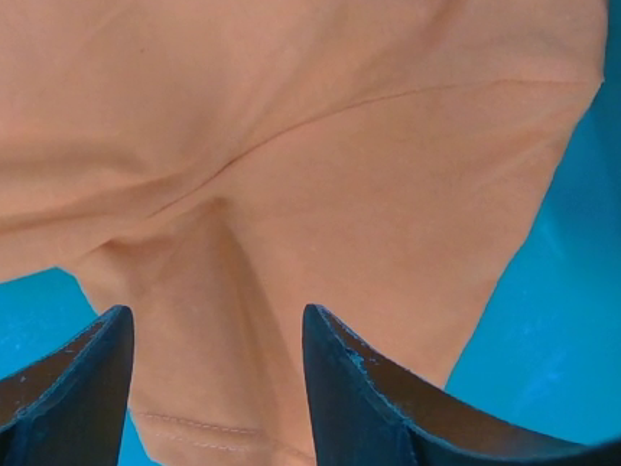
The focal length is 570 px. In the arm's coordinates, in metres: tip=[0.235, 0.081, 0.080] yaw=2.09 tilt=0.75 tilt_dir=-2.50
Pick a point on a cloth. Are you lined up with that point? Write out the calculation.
Cloth: at (239, 106)
Spot straight below the gripper: (237, 272)
Error right in the picture ≈ 0.000 m
Error up in the picture ≈ 0.061 m
Picture right, in the arm's axes = (cos(yaw), sin(yaw)) = (cos(2.09), sin(2.09)) = (-0.496, 0.868)
Picture up, in the arm's axes = (-sin(yaw), cos(yaw)) = (-0.868, -0.496)
Move = error right × picture right + error up × picture up = 0.000 × (-0.496, 0.868) + 0.061 × (-0.868, -0.496) = (-0.053, -0.030) m
New position = tip + move = (0.235, 0.081) + (-0.053, -0.030) = (0.182, 0.051) m
Length of the move = √((-0.053)² + (-0.030)²) = 0.061 m
Lined up (within 0.02 m)? 0.061 ≥ 0.02, so no
